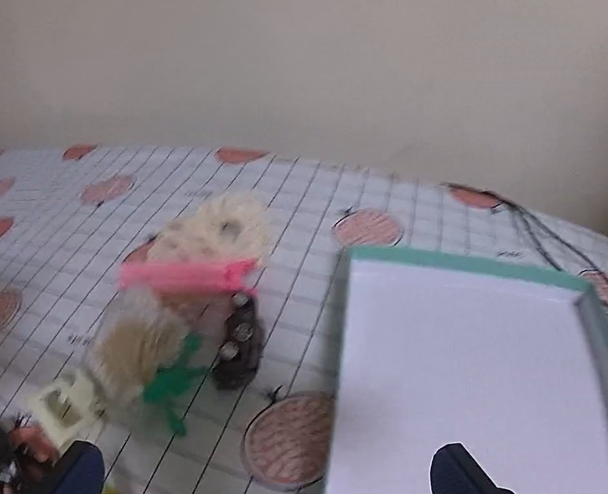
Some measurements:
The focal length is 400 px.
Operator: how far away is the empty teal tray near (607, 339) from the spot at pixel (562, 170)
Robot: around 25.7 centimeters
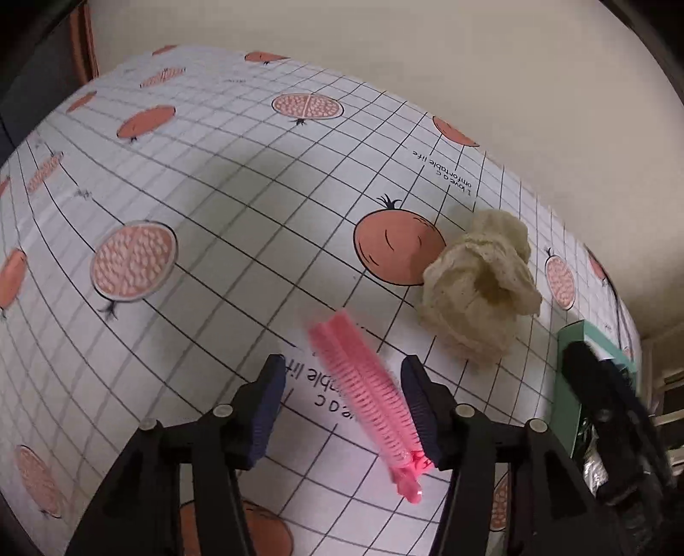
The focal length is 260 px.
Operator: how far away is the cream fluffy scrunchie near (475, 287) from the spot at pixel (207, 249)
Robot: around 16.1 centimeters
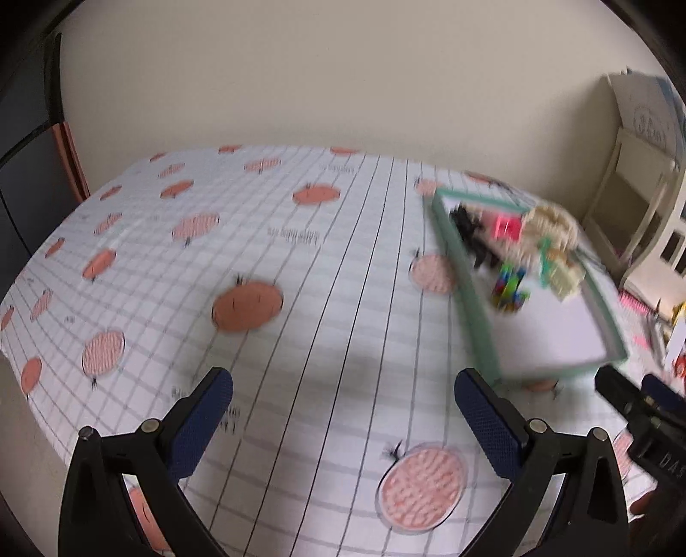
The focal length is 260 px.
Operator: how far away is the green-rimmed tray near (471, 308) from the spot at pixel (337, 346)
Robot: around 13.0 centimeters
